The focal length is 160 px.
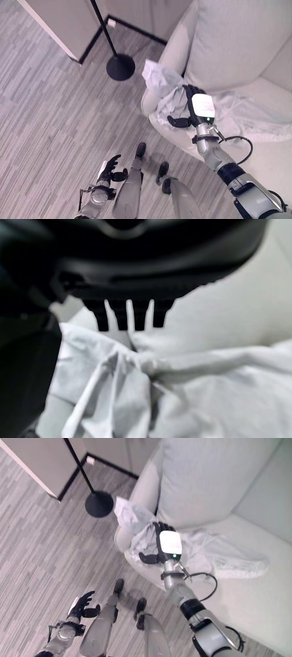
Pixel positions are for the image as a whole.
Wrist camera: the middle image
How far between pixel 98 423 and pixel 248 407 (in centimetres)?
13.7

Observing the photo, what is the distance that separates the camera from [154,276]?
6.4cm

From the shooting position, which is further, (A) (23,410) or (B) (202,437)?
(B) (202,437)

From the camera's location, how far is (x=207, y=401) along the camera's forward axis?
0.162 metres

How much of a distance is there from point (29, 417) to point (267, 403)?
0.597ft

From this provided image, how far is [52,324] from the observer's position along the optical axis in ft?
0.229

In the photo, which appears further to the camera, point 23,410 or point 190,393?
point 190,393

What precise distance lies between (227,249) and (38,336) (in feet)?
0.259

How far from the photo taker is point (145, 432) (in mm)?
130

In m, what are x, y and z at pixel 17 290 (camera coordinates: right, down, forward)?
(-0.049, -0.014, 0.058)

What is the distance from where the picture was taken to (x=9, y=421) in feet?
0.226

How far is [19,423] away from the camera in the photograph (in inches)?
2.83

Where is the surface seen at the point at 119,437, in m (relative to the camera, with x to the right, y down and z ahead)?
(-0.022, 0.091, 0.127)

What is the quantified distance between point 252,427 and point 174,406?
6.8 cm

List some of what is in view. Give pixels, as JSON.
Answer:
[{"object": "garment", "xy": [205, 402]}]

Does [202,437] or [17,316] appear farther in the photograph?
[202,437]

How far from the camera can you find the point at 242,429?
0.139m

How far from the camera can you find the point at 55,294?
0.068 m
